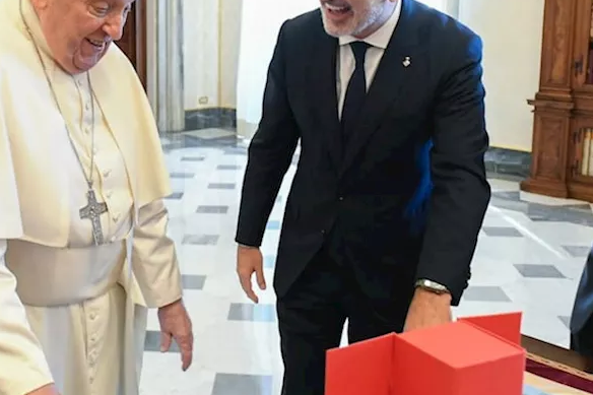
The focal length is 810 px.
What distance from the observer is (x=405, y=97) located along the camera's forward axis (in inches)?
72.8

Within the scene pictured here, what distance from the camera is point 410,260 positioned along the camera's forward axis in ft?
6.42

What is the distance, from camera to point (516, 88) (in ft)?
22.2

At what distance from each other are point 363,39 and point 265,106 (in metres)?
0.34

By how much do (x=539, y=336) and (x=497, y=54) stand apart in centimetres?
353

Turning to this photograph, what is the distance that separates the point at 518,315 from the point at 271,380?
232cm

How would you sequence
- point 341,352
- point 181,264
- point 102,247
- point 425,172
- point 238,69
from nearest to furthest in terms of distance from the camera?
point 341,352
point 102,247
point 425,172
point 181,264
point 238,69

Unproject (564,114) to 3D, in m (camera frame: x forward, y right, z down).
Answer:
(6.09, 1.92, -0.61)

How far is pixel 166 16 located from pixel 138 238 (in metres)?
7.26

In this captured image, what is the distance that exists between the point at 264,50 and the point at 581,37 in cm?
359

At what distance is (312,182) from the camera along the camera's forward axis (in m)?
1.97

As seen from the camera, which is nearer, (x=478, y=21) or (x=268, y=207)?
(x=268, y=207)

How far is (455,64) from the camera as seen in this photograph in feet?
6.10

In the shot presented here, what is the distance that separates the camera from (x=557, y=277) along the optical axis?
458cm

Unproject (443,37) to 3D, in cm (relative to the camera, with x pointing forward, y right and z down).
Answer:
(188, 33, -37)

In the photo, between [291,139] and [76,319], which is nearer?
[76,319]

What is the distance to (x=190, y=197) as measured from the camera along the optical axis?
631 centimetres

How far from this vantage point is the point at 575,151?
6.15 metres

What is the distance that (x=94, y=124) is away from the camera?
1652 mm

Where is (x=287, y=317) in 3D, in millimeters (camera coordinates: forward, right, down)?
(2034, -25, 293)

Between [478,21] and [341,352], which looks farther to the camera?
[478,21]

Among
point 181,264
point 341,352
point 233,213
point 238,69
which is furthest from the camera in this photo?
point 238,69

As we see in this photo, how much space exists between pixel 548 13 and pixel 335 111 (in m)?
4.64
